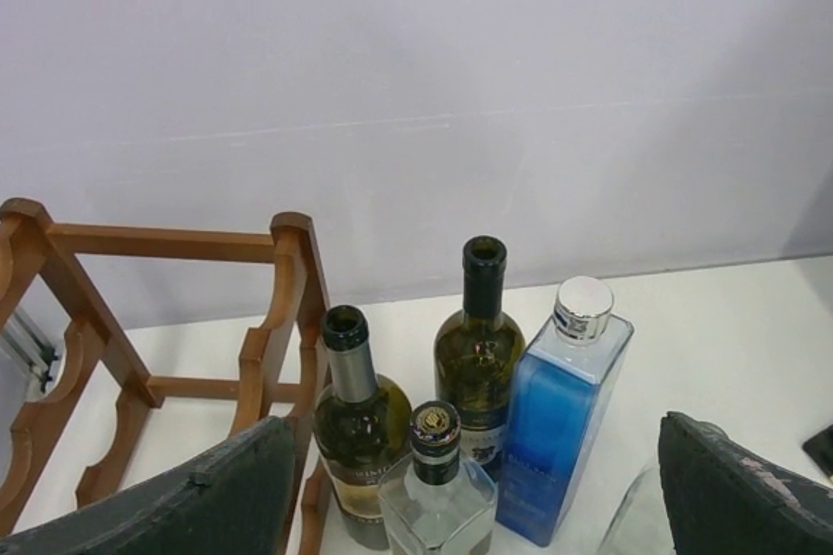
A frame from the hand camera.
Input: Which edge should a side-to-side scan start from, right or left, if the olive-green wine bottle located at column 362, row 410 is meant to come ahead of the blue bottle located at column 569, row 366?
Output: left
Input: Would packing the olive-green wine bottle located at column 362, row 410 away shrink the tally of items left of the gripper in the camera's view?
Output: yes
